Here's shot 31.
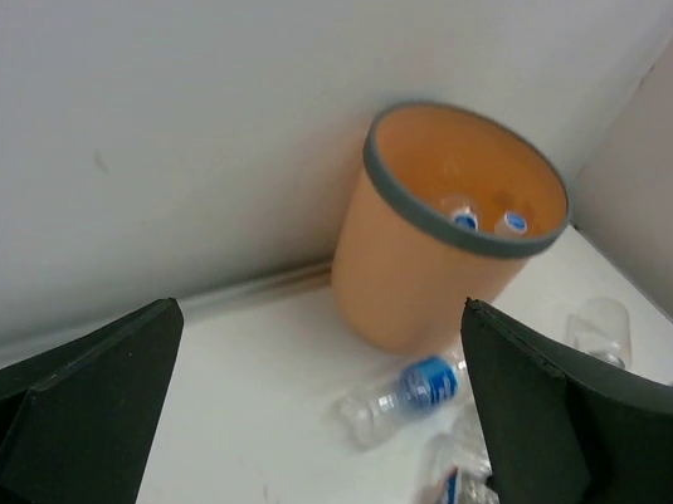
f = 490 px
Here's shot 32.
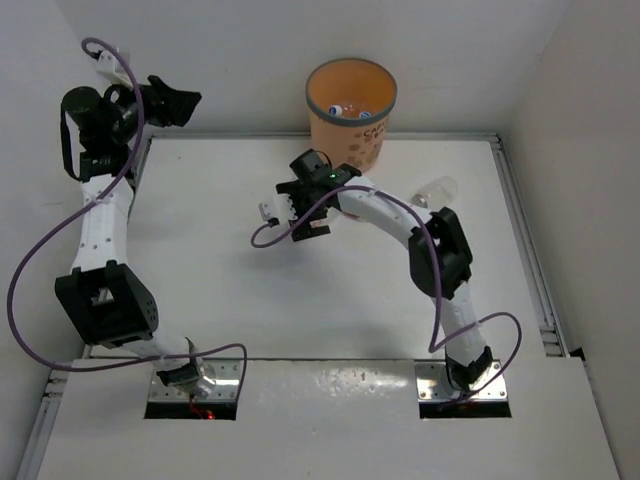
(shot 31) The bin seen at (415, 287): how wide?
21.4 centimetres
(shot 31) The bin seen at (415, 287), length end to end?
31.6 centimetres
